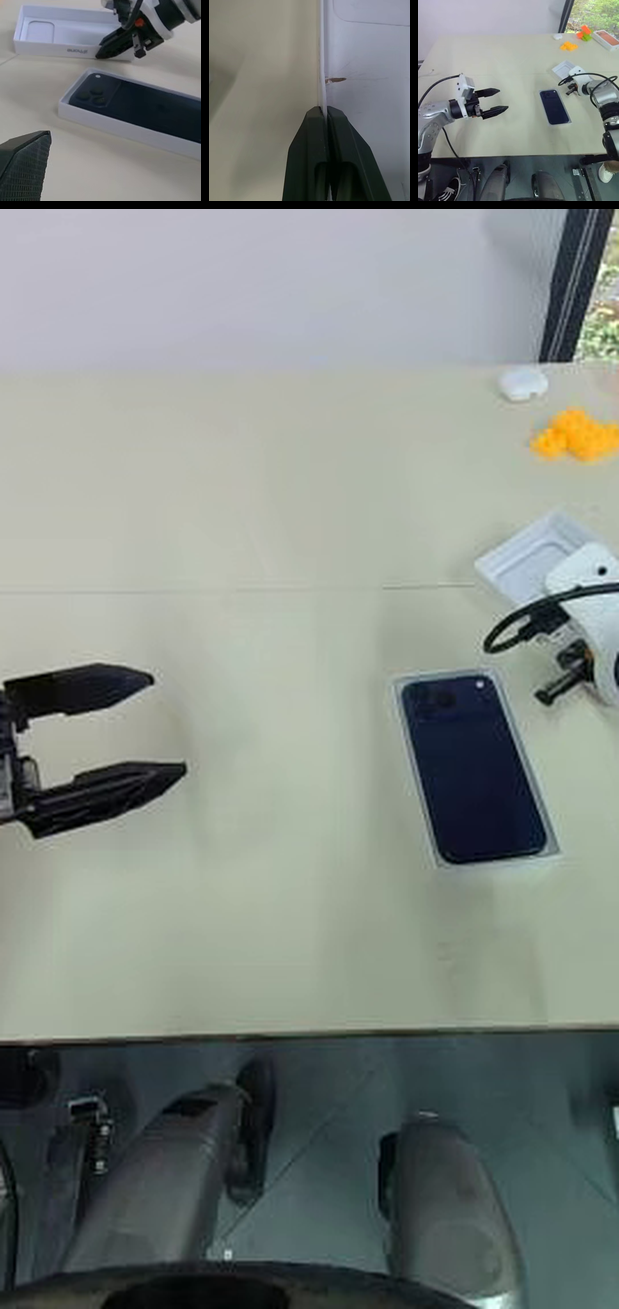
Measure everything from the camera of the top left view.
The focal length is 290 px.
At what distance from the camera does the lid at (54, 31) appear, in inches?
Close to 18.4 in.
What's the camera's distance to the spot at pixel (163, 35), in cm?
Somewhere near 35.9 cm.
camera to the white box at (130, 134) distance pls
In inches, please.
It's 11.3 in away.
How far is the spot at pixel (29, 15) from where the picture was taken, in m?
The depth is 0.498 m.
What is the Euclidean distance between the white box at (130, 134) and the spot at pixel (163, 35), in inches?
5.7 in
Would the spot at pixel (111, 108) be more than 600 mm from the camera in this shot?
no
